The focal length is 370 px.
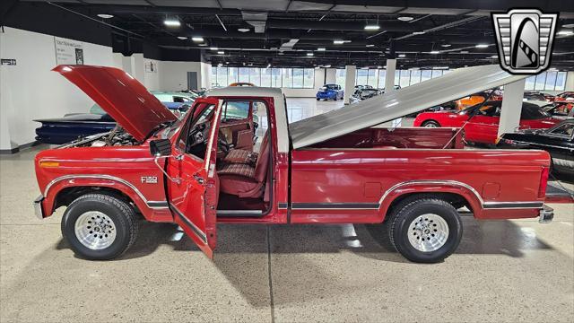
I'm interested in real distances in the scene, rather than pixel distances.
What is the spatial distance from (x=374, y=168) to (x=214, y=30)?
17.9 metres

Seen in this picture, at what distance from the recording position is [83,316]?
324cm

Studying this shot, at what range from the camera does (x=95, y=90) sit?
404 centimetres

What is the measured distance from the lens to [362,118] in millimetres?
4039

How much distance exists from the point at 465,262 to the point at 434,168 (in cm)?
124

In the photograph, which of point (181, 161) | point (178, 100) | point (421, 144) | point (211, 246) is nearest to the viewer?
point (211, 246)

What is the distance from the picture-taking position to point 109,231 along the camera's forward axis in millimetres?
4164

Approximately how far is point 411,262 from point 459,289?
0.62 metres

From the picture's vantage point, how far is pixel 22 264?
412 centimetres

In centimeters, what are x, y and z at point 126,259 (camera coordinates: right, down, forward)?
(-182, 111, 422)

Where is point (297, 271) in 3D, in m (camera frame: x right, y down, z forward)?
(0.11, 1.20, 4.06)

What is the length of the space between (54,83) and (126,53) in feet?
37.1

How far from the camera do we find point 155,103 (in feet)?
17.2

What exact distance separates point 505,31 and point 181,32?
16731 mm

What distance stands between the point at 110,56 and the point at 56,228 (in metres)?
13.0

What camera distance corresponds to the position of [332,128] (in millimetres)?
4117

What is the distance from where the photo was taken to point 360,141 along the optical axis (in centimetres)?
572

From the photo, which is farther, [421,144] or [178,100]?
[178,100]

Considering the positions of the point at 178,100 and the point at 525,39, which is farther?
the point at 178,100

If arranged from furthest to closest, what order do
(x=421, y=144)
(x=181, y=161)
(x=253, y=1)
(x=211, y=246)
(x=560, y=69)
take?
(x=560, y=69)
(x=253, y=1)
(x=421, y=144)
(x=181, y=161)
(x=211, y=246)

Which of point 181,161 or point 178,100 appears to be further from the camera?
point 178,100

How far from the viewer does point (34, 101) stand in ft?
35.4

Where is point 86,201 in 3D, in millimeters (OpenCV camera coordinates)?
(-2179, 434, 4055)
